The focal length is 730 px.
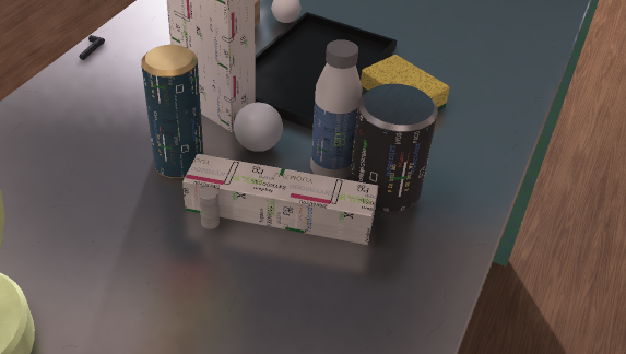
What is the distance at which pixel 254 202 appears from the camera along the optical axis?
27.34 inches

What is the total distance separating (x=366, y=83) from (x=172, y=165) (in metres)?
0.269

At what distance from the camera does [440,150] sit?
2.674ft

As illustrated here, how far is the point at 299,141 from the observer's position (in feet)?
2.672

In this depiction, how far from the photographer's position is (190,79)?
68.4 cm

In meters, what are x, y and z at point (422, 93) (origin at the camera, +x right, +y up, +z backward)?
(0.104, 0.079, -0.702)

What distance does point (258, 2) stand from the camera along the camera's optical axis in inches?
38.61

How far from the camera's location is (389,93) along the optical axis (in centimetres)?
70.0

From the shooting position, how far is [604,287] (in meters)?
1.517

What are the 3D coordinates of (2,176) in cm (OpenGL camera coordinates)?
(-32.4, 0.1, -74.7)

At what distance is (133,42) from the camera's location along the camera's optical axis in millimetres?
955

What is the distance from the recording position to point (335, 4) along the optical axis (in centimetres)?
105.3

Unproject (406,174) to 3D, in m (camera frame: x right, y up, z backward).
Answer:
(0.089, 0.003, -0.700)
